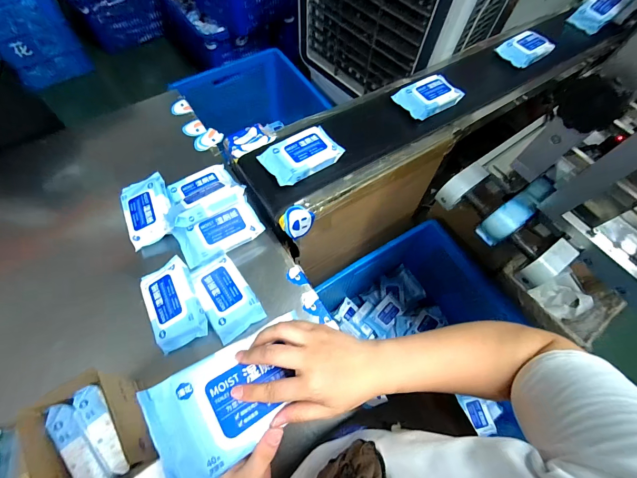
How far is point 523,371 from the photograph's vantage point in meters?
0.307

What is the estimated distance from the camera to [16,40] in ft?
4.762

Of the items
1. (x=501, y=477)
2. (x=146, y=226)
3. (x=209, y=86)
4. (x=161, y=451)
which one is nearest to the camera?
(x=501, y=477)

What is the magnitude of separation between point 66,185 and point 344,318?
113.6 cm

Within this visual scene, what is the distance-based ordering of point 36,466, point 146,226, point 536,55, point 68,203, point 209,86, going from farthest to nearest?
1. point 209,86
2. point 68,203
3. point 536,55
4. point 146,226
5. point 36,466

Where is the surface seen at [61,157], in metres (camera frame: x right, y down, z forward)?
(-0.864, -0.275, 1.007)

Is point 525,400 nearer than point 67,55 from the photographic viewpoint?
Yes

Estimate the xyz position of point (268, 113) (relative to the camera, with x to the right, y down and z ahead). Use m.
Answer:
(-0.275, -0.686, 1.636)

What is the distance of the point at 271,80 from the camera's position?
4.902ft

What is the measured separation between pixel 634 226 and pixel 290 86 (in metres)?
1.385

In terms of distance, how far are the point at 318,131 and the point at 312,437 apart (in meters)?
0.679

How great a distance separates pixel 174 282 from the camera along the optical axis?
24.99 inches

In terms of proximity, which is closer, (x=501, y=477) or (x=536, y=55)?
(x=501, y=477)

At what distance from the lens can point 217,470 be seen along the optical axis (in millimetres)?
275

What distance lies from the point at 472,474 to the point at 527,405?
0.117 metres

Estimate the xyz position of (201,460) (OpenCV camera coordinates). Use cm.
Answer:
(-10.8, 20.6, 27.8)

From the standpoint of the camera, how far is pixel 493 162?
0.636m

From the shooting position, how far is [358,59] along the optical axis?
1.206 meters

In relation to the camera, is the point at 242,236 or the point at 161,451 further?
the point at 242,236

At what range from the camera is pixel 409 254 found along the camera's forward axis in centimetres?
127.2

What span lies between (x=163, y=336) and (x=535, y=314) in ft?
3.819

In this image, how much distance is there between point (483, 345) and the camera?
329 mm

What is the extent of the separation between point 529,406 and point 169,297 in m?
0.613
